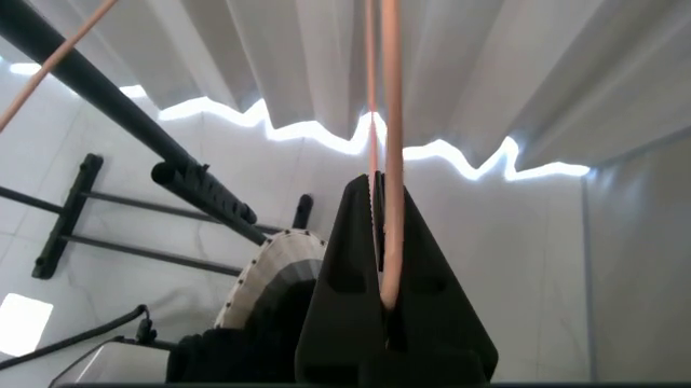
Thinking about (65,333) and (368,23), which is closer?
(368,23)

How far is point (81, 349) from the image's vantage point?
0.97 metres

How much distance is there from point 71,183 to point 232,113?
0.57 m

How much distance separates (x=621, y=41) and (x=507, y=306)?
715mm

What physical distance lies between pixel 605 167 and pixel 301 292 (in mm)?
958

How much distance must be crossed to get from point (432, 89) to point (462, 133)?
0.697 ft

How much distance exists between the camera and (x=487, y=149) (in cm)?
100.0

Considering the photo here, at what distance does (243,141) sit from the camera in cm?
114.9

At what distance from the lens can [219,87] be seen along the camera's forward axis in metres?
1.06

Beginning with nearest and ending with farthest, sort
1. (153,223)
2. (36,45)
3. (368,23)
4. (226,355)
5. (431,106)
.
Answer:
(36,45) → (226,355) → (368,23) → (431,106) → (153,223)

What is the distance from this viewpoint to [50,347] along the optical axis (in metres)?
0.98

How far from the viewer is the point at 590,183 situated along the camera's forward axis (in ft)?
3.54

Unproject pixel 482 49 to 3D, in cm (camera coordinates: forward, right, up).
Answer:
(70.2, 28.0, 29.1)

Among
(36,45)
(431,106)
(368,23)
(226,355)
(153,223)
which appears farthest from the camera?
(153,223)

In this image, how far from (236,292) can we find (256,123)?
2.311ft

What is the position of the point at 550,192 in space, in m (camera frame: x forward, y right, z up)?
(1.098, 0.654, 0.001)

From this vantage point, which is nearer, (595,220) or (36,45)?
(36,45)

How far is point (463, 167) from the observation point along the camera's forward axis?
43.80 inches

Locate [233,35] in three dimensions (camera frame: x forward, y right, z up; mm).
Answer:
(872, -277, 397)

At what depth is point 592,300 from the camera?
3.228 ft

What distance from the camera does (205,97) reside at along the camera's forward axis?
3.811ft

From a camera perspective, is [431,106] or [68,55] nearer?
[68,55]

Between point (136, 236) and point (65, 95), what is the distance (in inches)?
23.24
